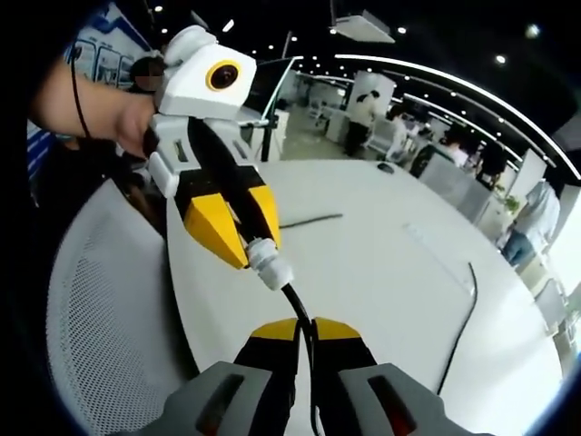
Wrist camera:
Seen from the camera, the gland at [270, 262] lies at a depth of 10.3 cm.
Seen from the camera, the point at [256, 306] lies at a depth of 25.7 cm.
distance from the point at [366, 125] to the gland at [270, 262] is roughly 347.8 cm
